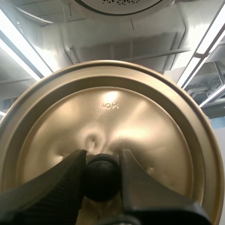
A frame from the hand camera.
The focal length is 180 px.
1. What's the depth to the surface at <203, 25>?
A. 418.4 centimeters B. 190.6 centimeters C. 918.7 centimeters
B
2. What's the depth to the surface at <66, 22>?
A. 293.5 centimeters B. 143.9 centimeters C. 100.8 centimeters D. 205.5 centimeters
D
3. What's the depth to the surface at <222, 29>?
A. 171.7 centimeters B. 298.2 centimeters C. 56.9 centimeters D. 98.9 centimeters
A
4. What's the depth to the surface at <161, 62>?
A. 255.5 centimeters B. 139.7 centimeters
A
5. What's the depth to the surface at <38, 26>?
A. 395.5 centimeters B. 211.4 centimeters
B
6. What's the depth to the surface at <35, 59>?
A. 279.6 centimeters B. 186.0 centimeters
B
